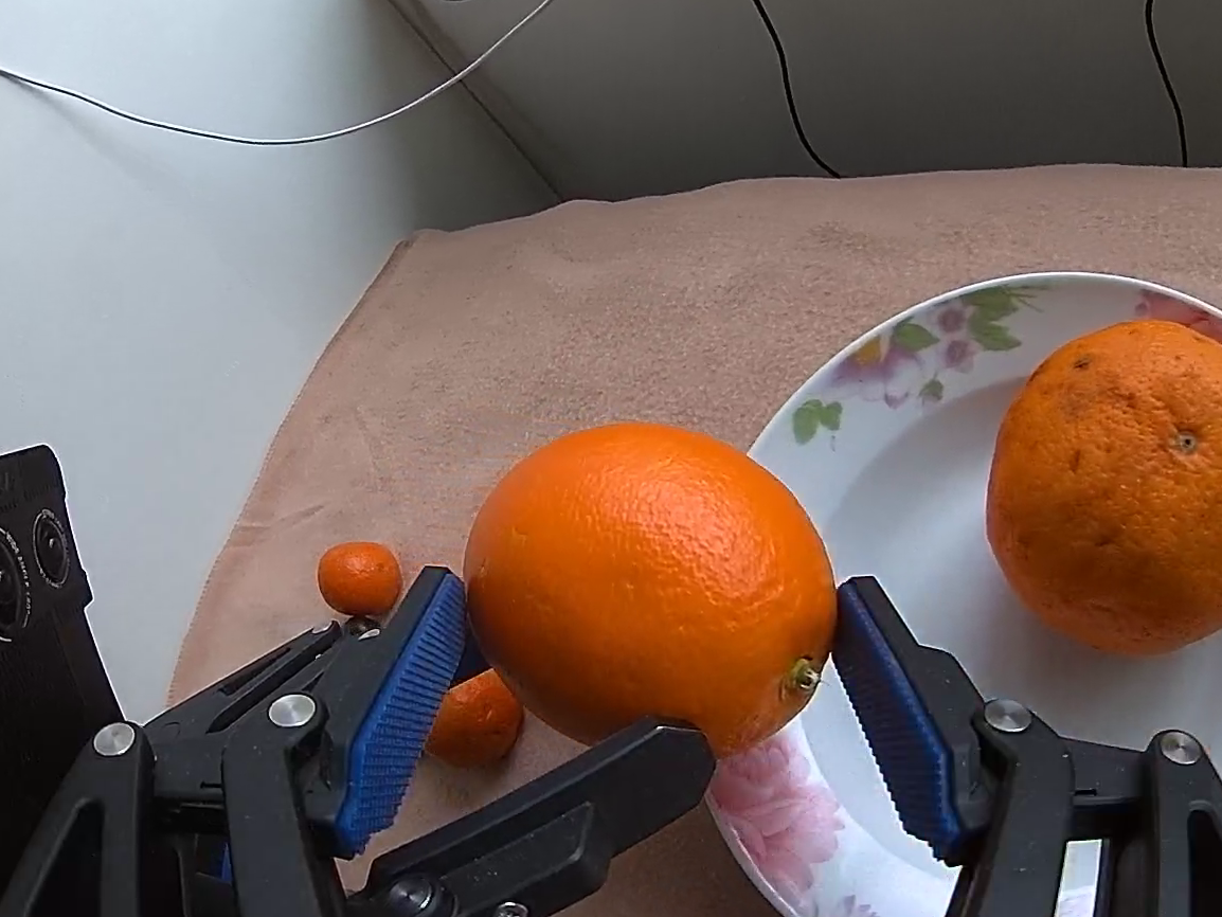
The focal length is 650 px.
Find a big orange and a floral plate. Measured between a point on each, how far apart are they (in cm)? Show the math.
Big orange: pixel (645, 570), depth ≈ 9.8 cm
Floral plate: pixel (886, 441), depth ≈ 17.1 cm
Gap across the image ≈ 6.9 cm
Depth gap = 17.1 - 9.8 = 7.3 cm
Total distance = √(gap across the image² + depth gap²) = √(6.9² + 7.3²) = 10.0 cm
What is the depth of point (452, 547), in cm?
26.5
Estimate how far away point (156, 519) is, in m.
0.322
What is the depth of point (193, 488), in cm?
34.4
